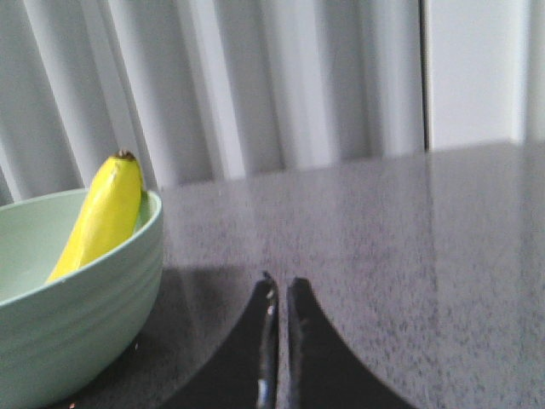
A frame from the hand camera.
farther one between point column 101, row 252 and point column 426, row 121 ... point column 426, row 121
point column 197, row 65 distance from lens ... 64.3 centimetres
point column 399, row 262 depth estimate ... 35.1 centimetres
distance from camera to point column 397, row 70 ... 60.4 centimetres
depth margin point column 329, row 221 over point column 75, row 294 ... 25.0 centimetres
